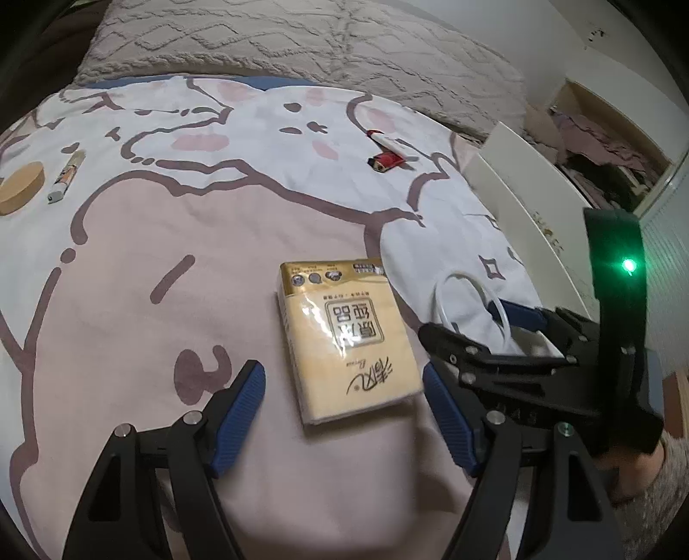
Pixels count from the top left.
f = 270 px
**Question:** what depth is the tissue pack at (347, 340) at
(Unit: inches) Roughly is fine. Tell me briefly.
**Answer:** Roughly 4 in.

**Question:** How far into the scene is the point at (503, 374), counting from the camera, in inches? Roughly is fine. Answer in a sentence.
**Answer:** It's roughly 4 in from the lens.

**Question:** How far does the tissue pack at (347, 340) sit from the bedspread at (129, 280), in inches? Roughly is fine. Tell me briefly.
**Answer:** Close to 5 in.

